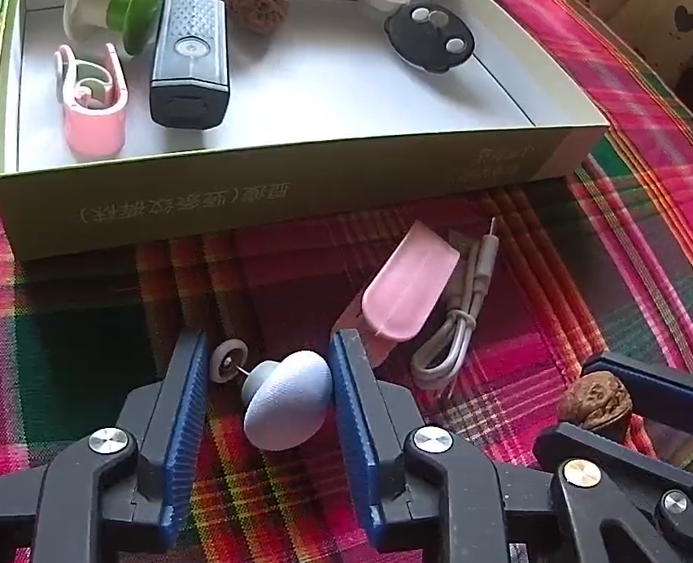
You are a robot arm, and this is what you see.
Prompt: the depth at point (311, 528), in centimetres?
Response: Point (311, 528) sits about 11.5 cm away.

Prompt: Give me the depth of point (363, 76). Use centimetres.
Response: That's 21.7 cm.

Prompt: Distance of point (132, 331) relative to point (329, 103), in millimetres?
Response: The distance is about 125 mm.

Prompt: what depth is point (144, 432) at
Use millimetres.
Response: That's 81 mm.

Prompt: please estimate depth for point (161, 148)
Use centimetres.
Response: Roughly 15.7 cm.

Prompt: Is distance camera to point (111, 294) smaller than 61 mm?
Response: no

